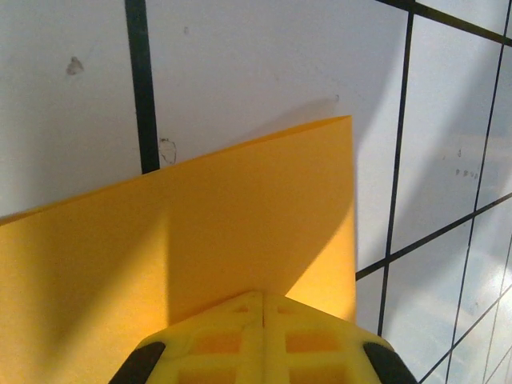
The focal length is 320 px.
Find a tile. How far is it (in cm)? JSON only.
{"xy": [454, 63], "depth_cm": 14.2}
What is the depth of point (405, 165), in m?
0.132
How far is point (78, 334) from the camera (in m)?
0.064
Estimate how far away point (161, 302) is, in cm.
7.3
